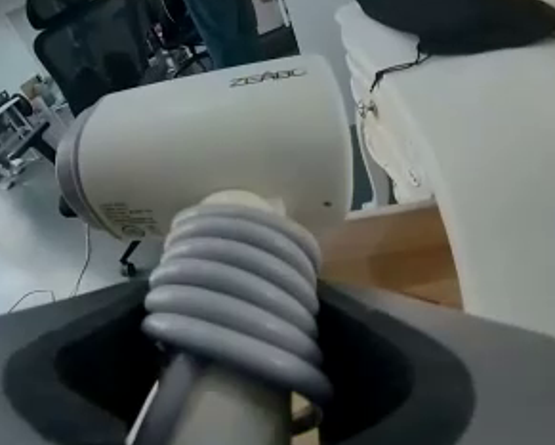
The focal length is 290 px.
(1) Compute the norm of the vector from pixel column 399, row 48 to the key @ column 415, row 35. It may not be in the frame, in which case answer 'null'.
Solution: null
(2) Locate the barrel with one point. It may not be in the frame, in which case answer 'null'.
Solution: column 216, row 148
